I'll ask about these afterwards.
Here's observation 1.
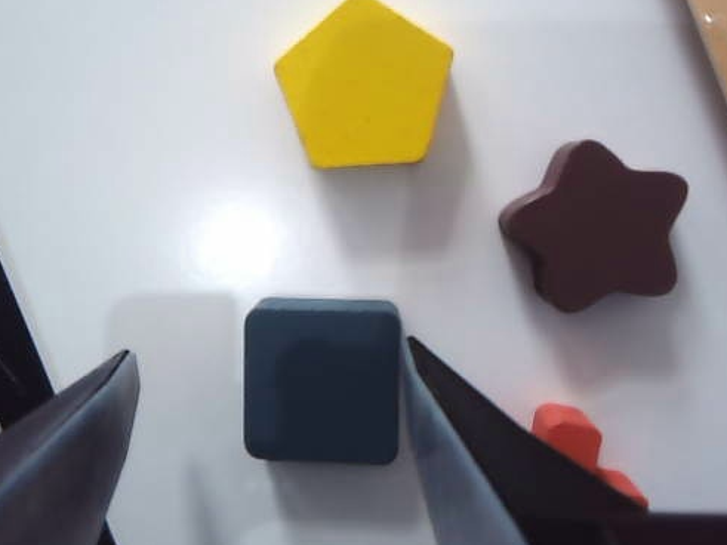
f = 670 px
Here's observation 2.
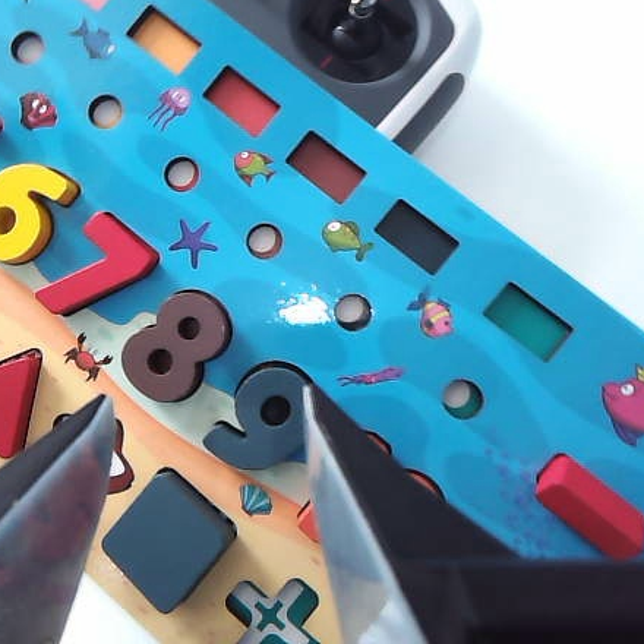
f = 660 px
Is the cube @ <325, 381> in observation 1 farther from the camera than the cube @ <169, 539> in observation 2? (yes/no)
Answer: no
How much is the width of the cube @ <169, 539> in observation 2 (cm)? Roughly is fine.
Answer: ~3 cm
